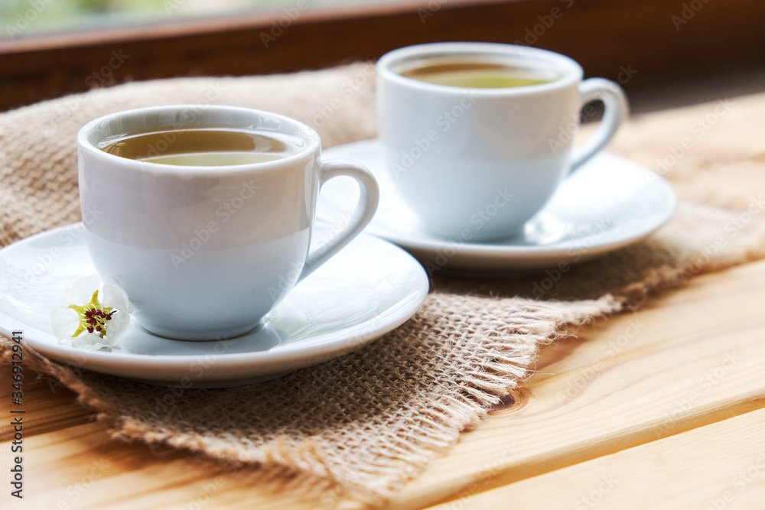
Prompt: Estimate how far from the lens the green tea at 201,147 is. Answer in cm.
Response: 40.3 cm

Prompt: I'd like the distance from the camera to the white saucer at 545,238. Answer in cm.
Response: 48.6 cm

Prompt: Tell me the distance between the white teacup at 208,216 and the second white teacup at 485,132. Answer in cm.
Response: 13.2 cm

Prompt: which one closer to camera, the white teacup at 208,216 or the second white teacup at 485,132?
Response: The white teacup

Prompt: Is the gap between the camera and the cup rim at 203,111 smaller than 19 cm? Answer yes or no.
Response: No

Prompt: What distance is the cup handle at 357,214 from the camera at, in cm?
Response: 40.7 cm

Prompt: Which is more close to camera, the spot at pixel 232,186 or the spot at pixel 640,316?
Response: The spot at pixel 232,186

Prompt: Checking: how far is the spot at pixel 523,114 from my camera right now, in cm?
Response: 45.0 cm

